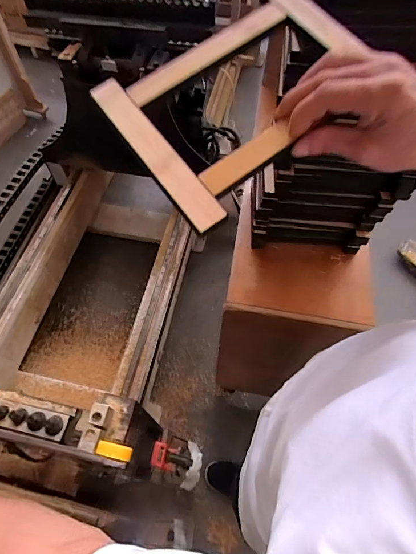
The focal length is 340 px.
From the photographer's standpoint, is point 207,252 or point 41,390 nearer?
point 41,390

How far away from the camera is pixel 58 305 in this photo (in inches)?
66.05

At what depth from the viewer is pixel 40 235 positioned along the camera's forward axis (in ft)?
5.12

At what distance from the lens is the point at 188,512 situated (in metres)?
1.28

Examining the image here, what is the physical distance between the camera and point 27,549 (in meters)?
0.30

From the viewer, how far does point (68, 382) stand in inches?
57.74

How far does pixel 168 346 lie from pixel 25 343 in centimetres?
60.2

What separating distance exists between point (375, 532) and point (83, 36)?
1.62 meters

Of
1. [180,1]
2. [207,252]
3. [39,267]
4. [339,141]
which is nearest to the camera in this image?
[339,141]

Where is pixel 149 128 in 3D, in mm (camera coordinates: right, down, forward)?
(-52, -132, 292)

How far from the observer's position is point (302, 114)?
0.849 feet

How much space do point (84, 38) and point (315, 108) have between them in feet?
4.65

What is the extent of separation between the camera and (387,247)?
5.898 ft

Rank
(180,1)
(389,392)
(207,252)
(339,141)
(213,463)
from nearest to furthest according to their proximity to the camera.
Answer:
(389,392)
(339,141)
(180,1)
(213,463)
(207,252)

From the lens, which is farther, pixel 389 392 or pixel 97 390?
pixel 97 390

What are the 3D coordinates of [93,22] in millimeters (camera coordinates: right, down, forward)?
(-423, -939, 1184)

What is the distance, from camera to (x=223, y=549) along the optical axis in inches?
49.46

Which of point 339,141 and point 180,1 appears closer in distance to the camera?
point 339,141

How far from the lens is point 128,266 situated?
1.82 metres

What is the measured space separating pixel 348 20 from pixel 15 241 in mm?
1737

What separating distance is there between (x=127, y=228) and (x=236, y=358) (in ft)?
3.75

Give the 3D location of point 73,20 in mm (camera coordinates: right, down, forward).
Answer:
(-494, -945, 1182)

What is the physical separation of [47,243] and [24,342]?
1.497ft
